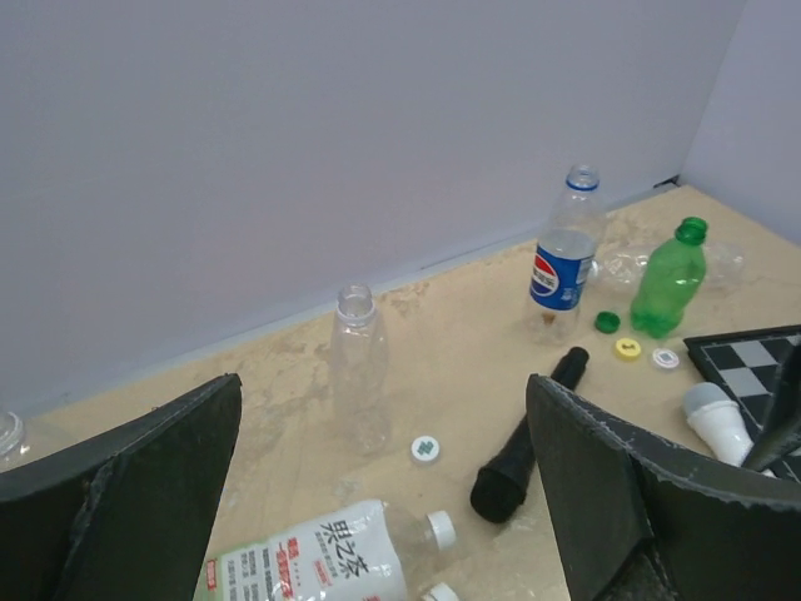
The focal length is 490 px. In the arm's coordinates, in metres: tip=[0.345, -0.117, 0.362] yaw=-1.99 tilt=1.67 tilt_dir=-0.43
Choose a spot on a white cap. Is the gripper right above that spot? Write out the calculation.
White cap: pixel (441, 530)
Spot straight below the gripper: below the picture
Error right in the picture ≈ 0.023 m
Error up in the picture ≈ 0.079 m
Picture right, in the arm's axes = (cos(yaw), sin(yaw)) = (cos(-1.99), sin(-1.99)) = (-0.407, -0.913)
Picture up, in the arm's axes = (-sin(yaw), cos(yaw)) = (0.913, -0.407)
Move = error right × picture right + error up × picture up = 0.023 × (-0.407, -0.913) + 0.079 × (0.913, -0.407) = (0.063, -0.053) m
Target = tip + move = (0.345, -0.117) + (0.063, -0.053) = (0.408, -0.170) m
Length of the move = √(0.063² + (-0.053)²) = 0.082 m
Lined up (within 0.02 m)? 0.082 ≥ 0.02, so no
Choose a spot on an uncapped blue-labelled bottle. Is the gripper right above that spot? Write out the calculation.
Uncapped blue-labelled bottle: pixel (563, 257)
Spot straight below the gripper: below the picture
Error right in the picture ≈ 0.166 m
Error up in the picture ≈ 0.317 m
Picture right, in the arm's axes = (cos(yaw), sin(yaw)) = (cos(-1.99), sin(-1.99)) = (-0.407, -0.913)
Picture up, in the arm's axes = (-sin(yaw), cos(yaw)) = (0.913, -0.407)
Move = error right × picture right + error up × picture up = 0.166 × (-0.407, -0.913) + 0.317 × (0.913, -0.407) = (0.222, -0.281) m
Target = tip + move = (0.345, -0.117) + (0.222, -0.281) = (0.567, -0.398) m
Length of the move = √(0.222² + (-0.281)²) = 0.358 m
Lined up (within 0.02 m)? 0.358 ≥ 0.02, so no
